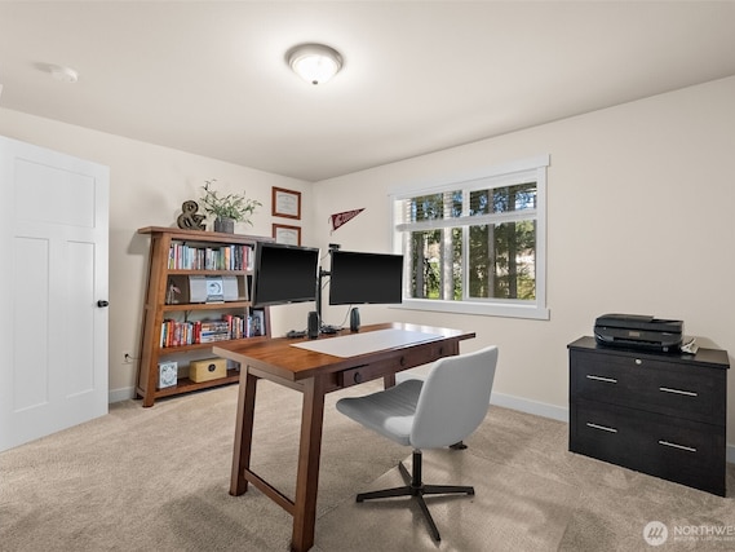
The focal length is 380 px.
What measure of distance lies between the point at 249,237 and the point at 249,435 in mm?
2299

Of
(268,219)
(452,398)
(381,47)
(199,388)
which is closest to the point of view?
(452,398)

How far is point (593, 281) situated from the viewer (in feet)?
9.64

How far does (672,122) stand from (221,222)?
3647mm

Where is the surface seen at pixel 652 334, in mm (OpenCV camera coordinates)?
(1679, 343, 2342)

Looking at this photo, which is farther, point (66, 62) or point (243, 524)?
point (66, 62)

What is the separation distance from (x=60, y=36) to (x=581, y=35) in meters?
2.67

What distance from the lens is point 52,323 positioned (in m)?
2.61

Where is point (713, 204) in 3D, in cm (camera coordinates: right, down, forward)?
(216, -44, 250)

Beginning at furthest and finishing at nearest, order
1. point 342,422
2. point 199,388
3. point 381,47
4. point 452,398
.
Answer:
point 199,388 > point 342,422 > point 381,47 > point 452,398

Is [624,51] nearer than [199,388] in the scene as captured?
Yes

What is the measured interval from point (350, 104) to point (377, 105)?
0.64 ft

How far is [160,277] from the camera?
3.21 meters

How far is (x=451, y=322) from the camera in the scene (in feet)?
12.2

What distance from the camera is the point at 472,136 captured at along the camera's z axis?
3.39m

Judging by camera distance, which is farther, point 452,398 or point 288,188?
point 288,188

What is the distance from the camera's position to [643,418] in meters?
2.29

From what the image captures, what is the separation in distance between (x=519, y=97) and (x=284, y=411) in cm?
295

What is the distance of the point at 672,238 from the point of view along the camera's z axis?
8.64ft

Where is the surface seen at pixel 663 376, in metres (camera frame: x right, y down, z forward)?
(1.66, 0.57, 2.24)

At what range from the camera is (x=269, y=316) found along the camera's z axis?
4.12 meters

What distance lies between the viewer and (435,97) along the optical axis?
104 inches

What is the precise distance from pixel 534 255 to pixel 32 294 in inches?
150
